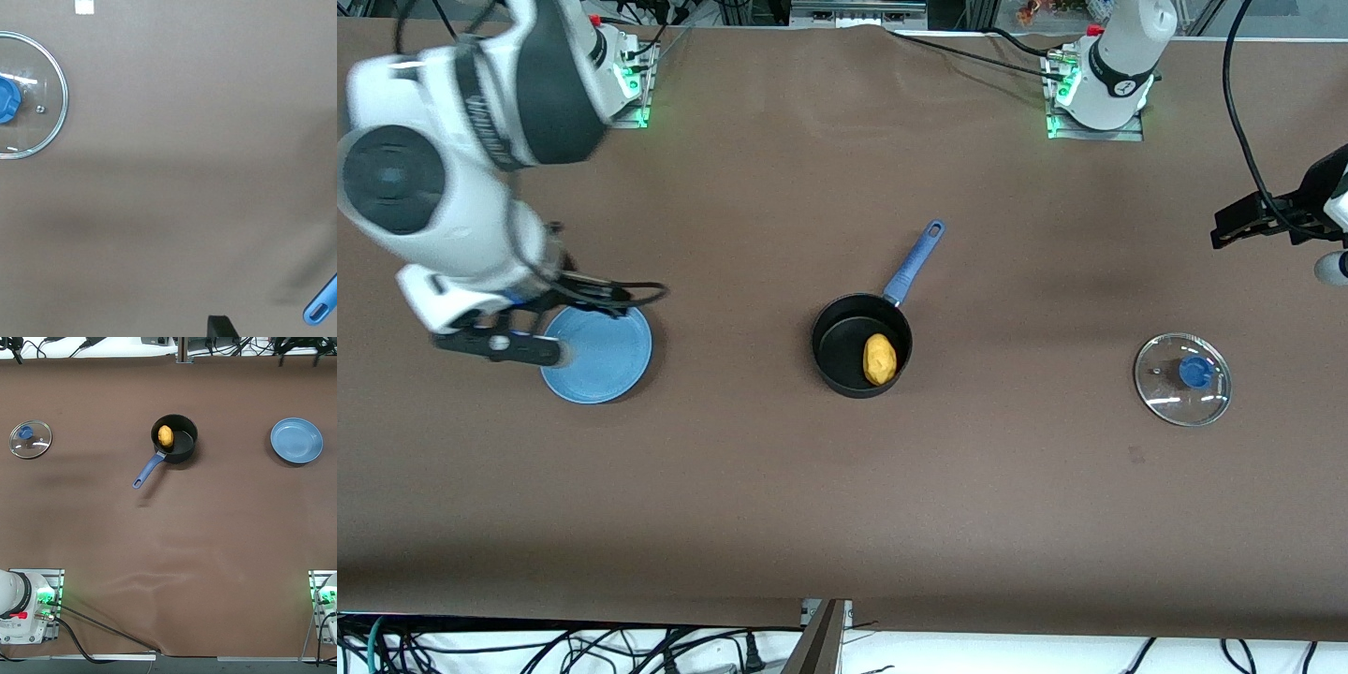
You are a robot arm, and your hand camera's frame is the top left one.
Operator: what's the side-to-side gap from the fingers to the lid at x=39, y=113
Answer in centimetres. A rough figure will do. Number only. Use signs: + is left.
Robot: 10
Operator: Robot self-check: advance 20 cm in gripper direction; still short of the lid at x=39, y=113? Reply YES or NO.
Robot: YES.
